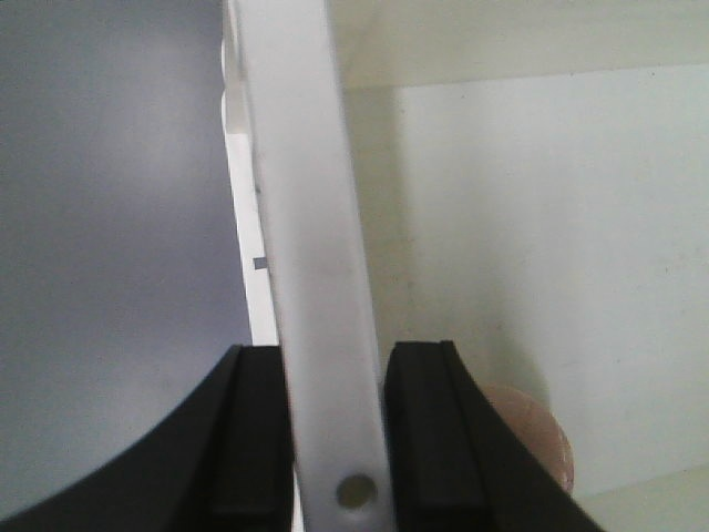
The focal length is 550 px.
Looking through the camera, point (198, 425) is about 0.079 m away.
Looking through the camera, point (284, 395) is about 0.091 m away.
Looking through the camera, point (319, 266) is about 0.085 m away.
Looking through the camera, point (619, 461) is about 0.348 m away.
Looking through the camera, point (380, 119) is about 0.337 m away.
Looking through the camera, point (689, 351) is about 0.365 m away.
